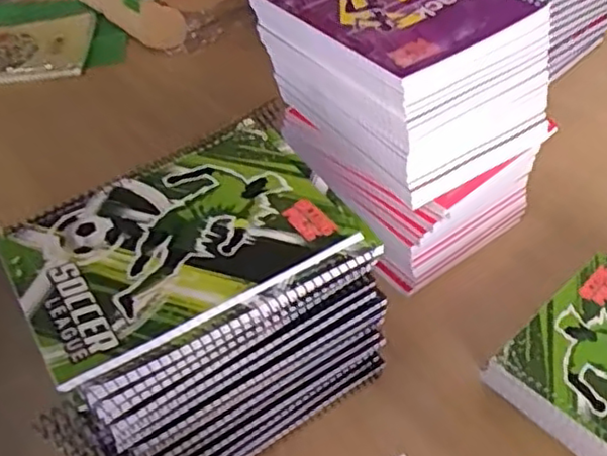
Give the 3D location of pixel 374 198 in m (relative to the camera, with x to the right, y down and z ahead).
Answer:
(0.065, -0.027, 0.617)

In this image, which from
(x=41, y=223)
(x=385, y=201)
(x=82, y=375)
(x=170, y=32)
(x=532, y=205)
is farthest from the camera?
(x=170, y=32)

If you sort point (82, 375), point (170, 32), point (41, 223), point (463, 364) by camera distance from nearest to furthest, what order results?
point (82, 375) → point (41, 223) → point (463, 364) → point (170, 32)

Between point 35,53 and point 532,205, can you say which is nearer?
point 532,205

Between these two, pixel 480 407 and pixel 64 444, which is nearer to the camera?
pixel 64 444

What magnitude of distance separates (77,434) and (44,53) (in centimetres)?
82.4

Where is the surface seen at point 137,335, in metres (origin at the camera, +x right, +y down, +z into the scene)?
(-0.097, 0.063, 0.405)

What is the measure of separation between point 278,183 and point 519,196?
0.290 metres

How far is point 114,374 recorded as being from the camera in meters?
0.389

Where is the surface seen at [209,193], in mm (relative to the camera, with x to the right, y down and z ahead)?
(-67, -25, 493)

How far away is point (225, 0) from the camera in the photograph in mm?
1022

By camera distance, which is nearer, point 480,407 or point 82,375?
point 82,375

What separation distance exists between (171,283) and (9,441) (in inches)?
60.85

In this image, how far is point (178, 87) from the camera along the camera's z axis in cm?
103.8

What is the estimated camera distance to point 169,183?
507 mm

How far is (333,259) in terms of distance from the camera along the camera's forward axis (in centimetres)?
44.1

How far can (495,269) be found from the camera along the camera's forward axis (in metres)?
0.652

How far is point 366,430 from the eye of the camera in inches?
21.08

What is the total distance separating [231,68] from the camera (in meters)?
1.010

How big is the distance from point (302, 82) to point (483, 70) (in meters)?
0.165

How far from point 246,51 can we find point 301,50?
465mm

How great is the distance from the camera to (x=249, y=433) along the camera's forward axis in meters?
0.504

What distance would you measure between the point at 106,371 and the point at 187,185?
161mm
